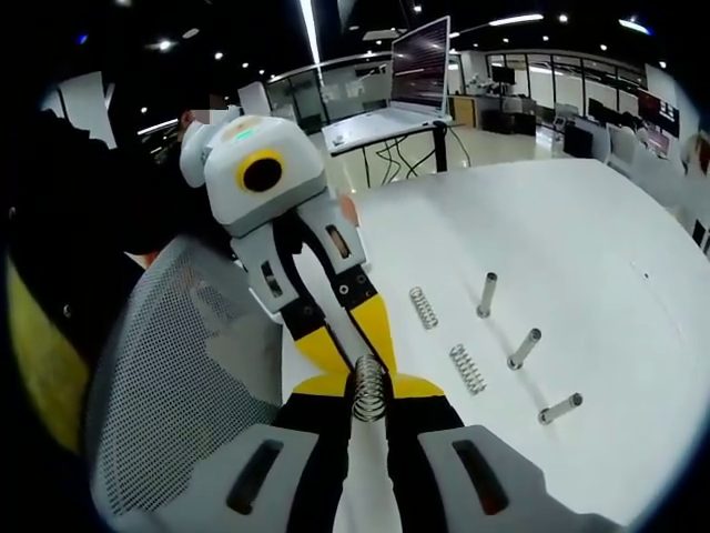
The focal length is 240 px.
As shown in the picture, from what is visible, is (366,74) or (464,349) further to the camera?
(366,74)

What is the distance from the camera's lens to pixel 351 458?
6.25 inches

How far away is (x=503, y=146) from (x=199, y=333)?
14.155ft

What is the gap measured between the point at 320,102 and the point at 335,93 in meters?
0.42

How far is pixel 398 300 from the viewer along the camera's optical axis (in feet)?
0.92

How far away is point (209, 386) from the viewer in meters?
0.17

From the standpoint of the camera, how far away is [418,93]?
434mm

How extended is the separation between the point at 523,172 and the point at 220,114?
2.141ft

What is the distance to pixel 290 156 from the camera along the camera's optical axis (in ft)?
0.37

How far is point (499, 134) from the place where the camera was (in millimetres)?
3559

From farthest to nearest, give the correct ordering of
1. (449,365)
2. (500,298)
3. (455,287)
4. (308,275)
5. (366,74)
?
1. (366,74)
2. (308,275)
3. (455,287)
4. (500,298)
5. (449,365)

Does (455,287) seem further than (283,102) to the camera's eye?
No

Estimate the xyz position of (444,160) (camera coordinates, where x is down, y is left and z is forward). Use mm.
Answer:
(-342, -248, 639)

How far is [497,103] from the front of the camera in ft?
11.03

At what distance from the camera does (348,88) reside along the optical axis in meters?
4.18

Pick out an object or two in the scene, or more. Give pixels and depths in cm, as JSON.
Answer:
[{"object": "pins", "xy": [525, 348], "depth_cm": 15.7}]

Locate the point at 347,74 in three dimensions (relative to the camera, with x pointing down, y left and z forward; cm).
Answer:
(-451.6, 37.2, 400.8)

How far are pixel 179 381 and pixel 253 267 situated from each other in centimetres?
14.4
